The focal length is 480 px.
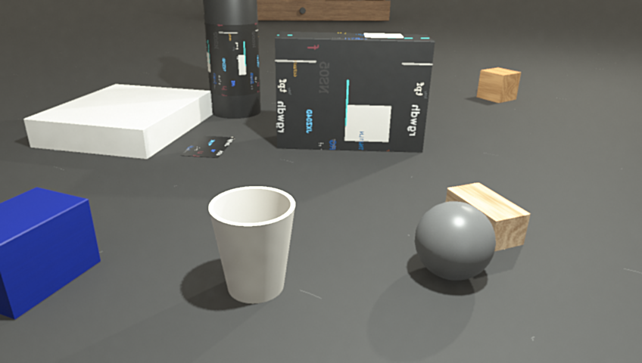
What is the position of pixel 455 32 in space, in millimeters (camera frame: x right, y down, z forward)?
(548, -609, 1973)

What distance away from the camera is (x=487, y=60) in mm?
1399

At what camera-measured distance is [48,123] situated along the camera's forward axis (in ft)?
2.191

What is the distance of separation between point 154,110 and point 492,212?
0.503 m

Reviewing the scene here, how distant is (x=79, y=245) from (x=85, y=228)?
0.049 feet

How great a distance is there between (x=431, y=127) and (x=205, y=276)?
51.5cm

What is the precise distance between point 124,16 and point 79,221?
2194mm

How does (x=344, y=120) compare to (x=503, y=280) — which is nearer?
(x=503, y=280)

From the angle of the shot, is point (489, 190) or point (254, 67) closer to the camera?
point (489, 190)

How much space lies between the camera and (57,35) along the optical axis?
66.30 inches

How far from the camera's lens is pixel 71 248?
15.75 inches

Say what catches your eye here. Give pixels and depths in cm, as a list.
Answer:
- cube (498, 85): 95.3 cm
- box (119, 121): 67.0 cm
- card (208, 147): 70.3 cm
- cup (254, 243): 35.3 cm

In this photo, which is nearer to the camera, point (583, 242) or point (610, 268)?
point (610, 268)

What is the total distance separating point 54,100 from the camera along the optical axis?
3.014 ft

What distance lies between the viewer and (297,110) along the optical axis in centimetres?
68.0

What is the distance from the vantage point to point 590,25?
2298mm

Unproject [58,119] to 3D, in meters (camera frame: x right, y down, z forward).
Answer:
(-0.365, -0.087, 0.674)

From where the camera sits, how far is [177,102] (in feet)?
2.506
